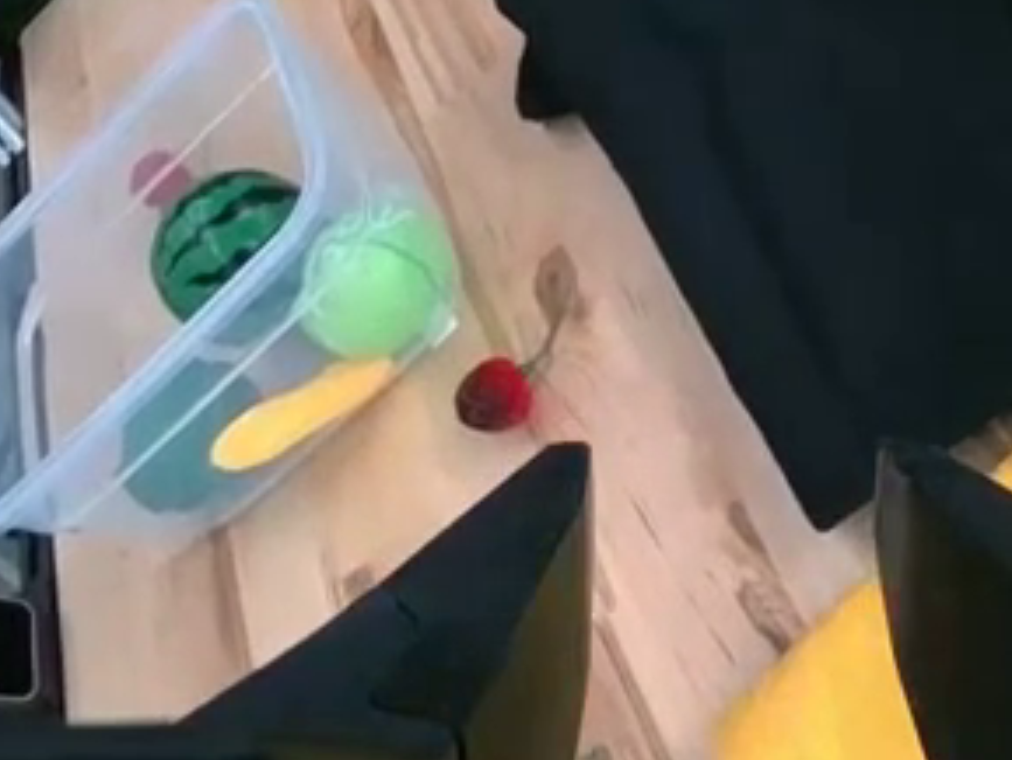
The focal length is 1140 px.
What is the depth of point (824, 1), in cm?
32.3
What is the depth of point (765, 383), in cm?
28.9
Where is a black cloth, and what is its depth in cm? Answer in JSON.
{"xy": [950, 162], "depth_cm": 28.5}
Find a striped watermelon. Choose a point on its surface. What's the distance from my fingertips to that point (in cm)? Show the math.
Where the fingertips would meet: at (752, 485), depth ≈ 10.9 cm
Striped watermelon: at (225, 218), depth ≈ 37.3 cm
Forward = object depth - fingertip depth = 37.3 - 10.9 = 26.4 cm
Right of the fingertips ≈ -14.7 cm
Down from the fingertips ≈ -4.3 cm
Total distance = √(forward² + right² + down²) = √(26.4² + (-14.7)² + (-4.3)²) = 30.5 cm
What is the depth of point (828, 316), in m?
0.288
